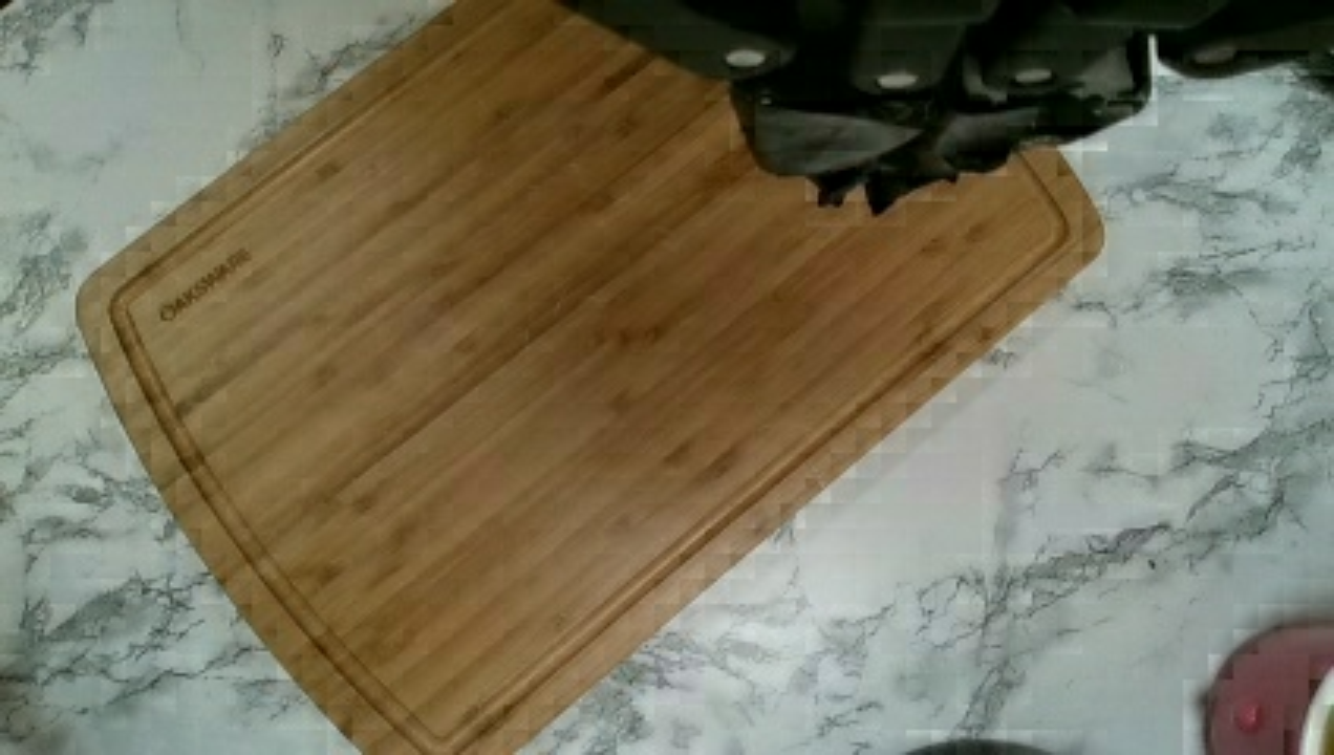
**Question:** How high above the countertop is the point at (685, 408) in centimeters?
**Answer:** 1.6

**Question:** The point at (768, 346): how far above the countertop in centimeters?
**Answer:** 1.6

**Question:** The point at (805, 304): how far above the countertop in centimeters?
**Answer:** 1.7

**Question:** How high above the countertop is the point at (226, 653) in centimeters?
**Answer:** 0.0

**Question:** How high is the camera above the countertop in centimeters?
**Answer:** 44.6

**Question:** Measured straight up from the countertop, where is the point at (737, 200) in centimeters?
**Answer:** 1.6

